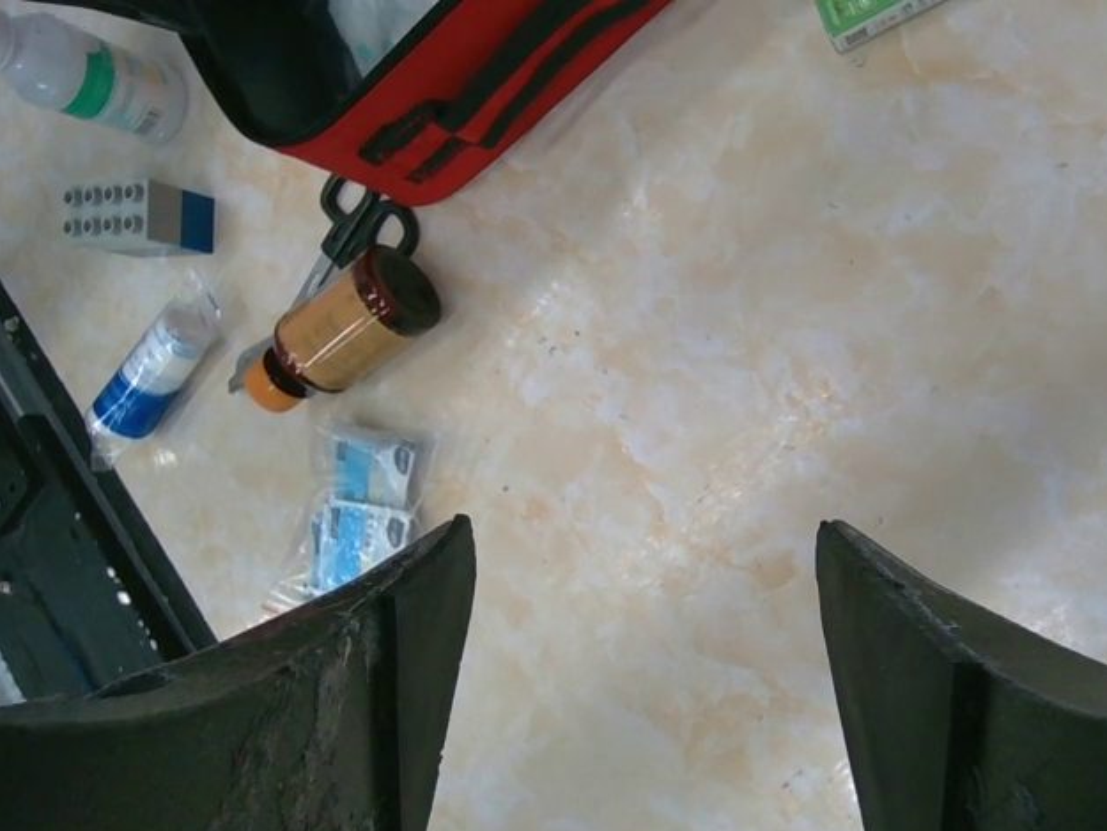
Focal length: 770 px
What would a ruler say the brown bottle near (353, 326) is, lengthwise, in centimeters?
about 10.5 cm

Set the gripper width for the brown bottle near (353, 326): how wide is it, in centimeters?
about 4.1 cm

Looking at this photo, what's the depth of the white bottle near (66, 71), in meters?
about 0.379 m

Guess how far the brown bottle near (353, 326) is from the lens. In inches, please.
about 13.4 in

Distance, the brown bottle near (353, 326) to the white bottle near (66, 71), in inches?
about 8.4 in

